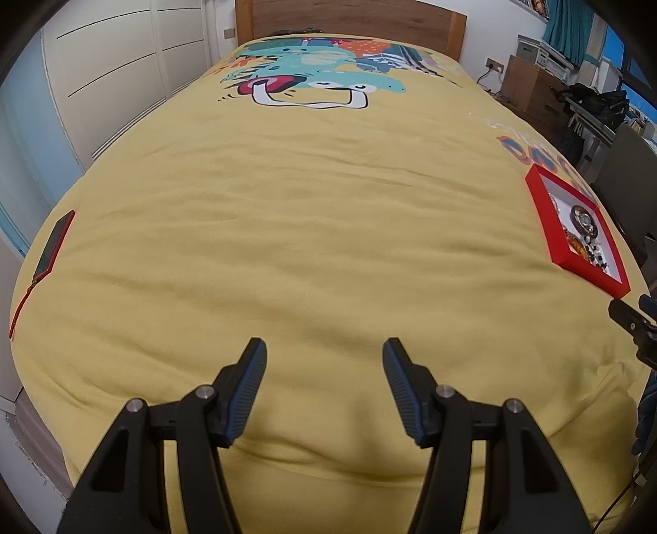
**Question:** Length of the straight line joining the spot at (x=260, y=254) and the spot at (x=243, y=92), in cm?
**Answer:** About 54.6 cm.

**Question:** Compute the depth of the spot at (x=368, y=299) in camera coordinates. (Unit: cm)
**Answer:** About 20.1 cm.

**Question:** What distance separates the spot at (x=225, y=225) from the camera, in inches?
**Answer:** About 9.6 in.

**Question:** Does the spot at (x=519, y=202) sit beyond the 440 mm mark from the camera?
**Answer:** No.

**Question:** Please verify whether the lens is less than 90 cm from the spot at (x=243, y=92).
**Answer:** Yes.

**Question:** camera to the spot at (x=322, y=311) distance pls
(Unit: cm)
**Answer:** About 19.5 cm.

